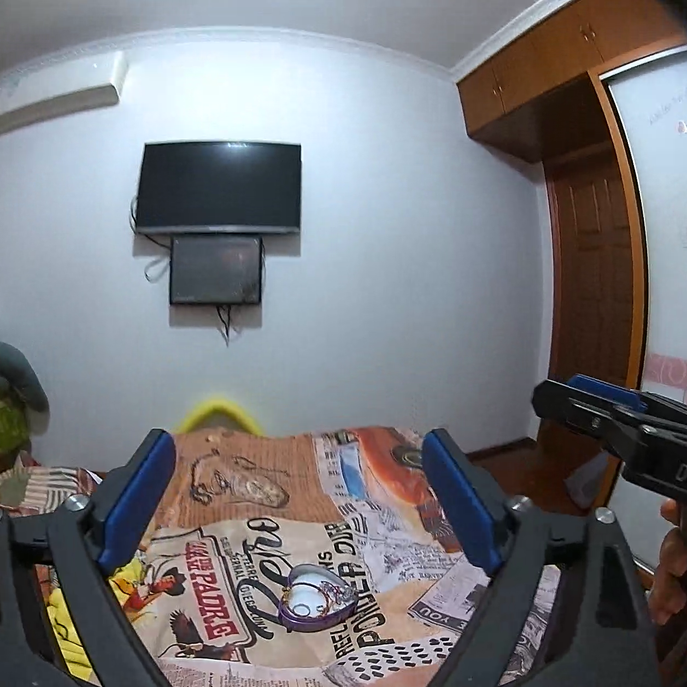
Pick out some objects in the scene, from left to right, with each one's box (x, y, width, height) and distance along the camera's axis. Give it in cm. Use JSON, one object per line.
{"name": "black wall-mounted television", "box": [135, 142, 167, 92], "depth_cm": 132.7}
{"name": "black monitor", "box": [169, 235, 93, 71], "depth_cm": 137.2}
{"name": "yellow chair", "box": [177, 398, 87, 38], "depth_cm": 147.5}
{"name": "purple heart-shaped box", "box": [278, 564, 81, 68], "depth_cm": 34.1}
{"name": "brown wooden door", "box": [459, 62, 45, 73], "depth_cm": 138.6}

